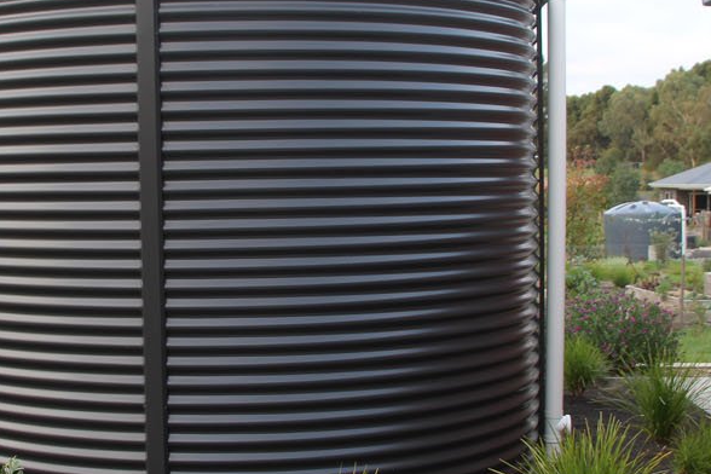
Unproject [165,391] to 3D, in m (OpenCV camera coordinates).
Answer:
(-0.92, 0.75, 5.47)

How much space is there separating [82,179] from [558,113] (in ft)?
9.68

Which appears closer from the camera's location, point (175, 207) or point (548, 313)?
point (175, 207)

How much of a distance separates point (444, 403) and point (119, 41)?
8.06 feet

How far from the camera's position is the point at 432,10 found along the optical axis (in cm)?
585

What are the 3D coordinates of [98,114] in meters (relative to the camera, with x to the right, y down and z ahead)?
(-1.25, -0.60, 5.47)

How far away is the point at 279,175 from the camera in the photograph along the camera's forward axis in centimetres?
549

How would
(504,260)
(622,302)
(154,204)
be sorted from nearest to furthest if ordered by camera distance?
(154,204), (504,260), (622,302)

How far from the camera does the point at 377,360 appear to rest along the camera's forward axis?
18.8 feet

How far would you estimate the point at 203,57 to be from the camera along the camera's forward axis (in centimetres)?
544

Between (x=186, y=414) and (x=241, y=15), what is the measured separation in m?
1.94

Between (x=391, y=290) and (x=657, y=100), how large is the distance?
70.6 meters

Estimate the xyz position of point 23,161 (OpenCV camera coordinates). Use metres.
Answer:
(-1.67, -0.38, 5.62)

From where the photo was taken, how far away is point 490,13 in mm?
6240

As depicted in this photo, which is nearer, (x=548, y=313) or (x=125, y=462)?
(x=125, y=462)

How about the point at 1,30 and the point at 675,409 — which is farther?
the point at 675,409

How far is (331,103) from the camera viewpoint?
5544 millimetres

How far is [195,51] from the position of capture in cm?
544

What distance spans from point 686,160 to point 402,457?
6488 centimetres

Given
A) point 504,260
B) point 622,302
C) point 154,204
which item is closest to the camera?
point 154,204

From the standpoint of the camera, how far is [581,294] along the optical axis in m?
10.7

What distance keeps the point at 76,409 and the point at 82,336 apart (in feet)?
1.22

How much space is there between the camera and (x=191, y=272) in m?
5.46
